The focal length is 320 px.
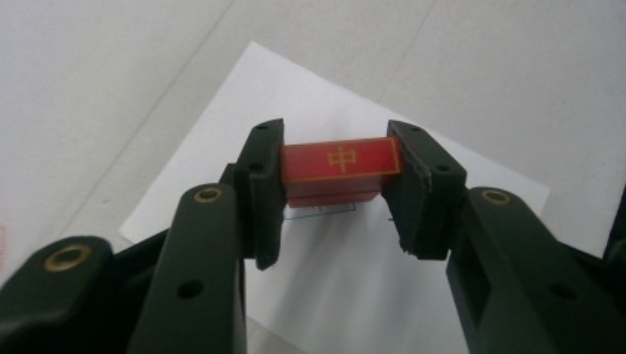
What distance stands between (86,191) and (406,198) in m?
0.14

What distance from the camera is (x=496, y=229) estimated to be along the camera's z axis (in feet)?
0.22

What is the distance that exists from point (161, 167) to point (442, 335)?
0.14m

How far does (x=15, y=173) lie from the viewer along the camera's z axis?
0.472 ft

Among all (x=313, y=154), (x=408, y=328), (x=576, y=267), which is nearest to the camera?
(x=576, y=267)

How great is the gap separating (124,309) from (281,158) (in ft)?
0.18

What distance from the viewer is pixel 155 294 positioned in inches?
2.03

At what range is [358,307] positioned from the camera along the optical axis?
125mm

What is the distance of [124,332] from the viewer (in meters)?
0.06

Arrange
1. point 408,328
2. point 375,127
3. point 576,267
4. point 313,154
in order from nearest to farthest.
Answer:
point 576,267 → point 313,154 → point 408,328 → point 375,127

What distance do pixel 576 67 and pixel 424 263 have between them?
0.395 ft

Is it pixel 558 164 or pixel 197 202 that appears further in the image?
pixel 558 164

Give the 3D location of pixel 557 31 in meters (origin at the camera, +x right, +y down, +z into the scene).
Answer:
(0.120, -0.072, 0.156)

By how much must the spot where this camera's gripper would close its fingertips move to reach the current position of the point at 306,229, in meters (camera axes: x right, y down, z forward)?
(-0.008, 0.026, 0.026)

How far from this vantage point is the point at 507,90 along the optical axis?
0.15 meters

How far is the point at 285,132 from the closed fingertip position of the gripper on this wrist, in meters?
0.04

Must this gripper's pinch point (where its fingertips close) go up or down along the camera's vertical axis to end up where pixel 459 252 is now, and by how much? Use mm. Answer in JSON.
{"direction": "down", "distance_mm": 23}

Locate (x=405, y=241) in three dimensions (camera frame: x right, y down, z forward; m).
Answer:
(0.027, 0.019, 0.094)

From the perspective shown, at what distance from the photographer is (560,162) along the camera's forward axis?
13.8cm

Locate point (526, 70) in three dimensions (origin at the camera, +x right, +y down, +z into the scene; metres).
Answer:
(0.101, -0.051, 0.151)

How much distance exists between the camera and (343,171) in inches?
3.78

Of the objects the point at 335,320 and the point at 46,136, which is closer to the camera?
the point at 335,320

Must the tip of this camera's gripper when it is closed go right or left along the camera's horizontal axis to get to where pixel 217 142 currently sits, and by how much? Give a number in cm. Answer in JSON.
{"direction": "left", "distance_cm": 4.8}

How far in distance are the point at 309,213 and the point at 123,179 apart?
84 millimetres

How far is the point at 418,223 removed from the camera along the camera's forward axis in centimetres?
8.6

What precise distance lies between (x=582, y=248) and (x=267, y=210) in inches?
5.14
